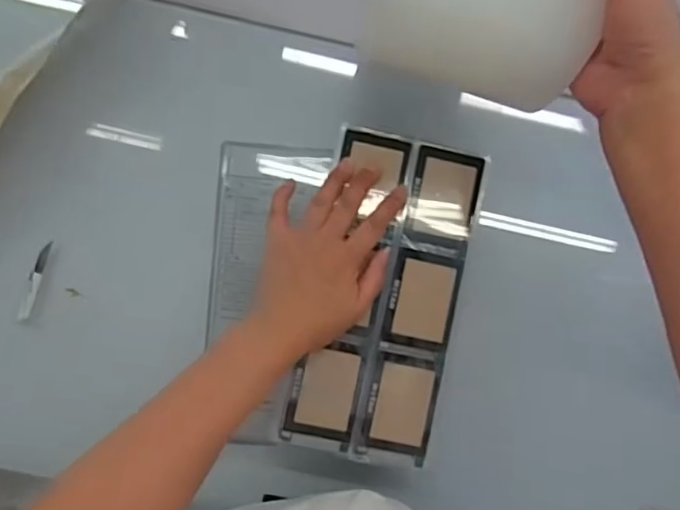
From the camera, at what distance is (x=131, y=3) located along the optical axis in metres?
0.54

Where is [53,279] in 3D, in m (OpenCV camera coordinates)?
(-0.291, 0.025, 0.570)

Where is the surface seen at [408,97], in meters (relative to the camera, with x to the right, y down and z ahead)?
(0.081, -0.185, 0.658)

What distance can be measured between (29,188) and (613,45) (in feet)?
1.67

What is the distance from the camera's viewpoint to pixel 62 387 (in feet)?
1.92

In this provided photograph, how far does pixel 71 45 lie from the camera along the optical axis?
1.688 ft

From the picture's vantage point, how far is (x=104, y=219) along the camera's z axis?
563 mm

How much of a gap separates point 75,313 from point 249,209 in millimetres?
208

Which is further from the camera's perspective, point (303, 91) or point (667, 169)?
point (303, 91)

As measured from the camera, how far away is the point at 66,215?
1.824 ft

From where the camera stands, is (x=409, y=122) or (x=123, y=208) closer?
(x=123, y=208)

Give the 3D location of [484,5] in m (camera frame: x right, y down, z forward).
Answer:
(0.104, -0.180, 0.403)

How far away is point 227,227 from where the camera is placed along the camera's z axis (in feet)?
1.91

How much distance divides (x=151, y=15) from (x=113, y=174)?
0.527ft

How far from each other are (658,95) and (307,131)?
1.320 feet

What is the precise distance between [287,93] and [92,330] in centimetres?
33.4

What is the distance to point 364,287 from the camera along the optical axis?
473 mm

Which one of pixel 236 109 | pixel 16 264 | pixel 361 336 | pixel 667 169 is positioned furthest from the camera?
pixel 236 109

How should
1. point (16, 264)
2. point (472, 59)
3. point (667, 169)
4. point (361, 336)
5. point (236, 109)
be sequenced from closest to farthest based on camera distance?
point (667, 169) < point (472, 59) < point (361, 336) < point (16, 264) < point (236, 109)

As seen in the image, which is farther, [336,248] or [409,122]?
[409,122]

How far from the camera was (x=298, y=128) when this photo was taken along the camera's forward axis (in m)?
0.65

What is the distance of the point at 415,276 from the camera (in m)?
0.57

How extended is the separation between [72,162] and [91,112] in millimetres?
52
